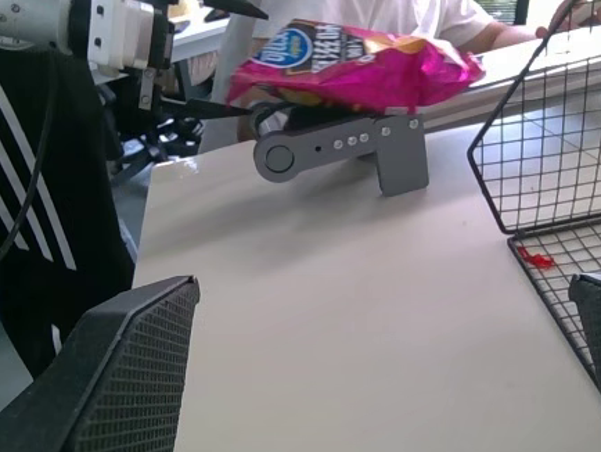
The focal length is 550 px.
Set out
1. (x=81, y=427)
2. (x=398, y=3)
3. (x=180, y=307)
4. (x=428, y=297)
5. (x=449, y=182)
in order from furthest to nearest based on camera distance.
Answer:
(x=398, y=3), (x=449, y=182), (x=428, y=297), (x=180, y=307), (x=81, y=427)

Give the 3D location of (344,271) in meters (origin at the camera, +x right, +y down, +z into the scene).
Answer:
(0.032, 0.033, 0.391)

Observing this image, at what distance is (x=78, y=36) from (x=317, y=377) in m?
0.305

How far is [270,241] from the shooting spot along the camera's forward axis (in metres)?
0.453

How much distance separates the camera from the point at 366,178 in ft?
1.691

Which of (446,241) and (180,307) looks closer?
(180,307)

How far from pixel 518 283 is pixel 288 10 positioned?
52.7 centimetres

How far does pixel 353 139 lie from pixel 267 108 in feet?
0.272

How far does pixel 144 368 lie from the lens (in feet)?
0.245

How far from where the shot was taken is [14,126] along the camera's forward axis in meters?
0.709

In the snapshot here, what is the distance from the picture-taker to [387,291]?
35.6 centimetres

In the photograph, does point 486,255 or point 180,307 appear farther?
point 486,255

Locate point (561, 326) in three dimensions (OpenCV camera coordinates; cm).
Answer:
(14.5, 5.6, 29.1)

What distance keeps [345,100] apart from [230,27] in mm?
383

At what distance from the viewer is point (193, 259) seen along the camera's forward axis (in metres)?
0.456

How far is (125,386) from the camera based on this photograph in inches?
2.71

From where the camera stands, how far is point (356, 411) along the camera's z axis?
27.5cm

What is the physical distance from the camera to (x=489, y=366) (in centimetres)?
28.1

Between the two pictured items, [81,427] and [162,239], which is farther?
[162,239]

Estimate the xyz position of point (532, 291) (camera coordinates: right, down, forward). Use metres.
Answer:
(0.142, 0.040, 0.323)

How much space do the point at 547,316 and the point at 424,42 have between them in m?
0.236

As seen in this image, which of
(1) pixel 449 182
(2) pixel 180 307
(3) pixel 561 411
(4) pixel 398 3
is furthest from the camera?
(4) pixel 398 3

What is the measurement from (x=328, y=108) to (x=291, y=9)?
0.328 meters
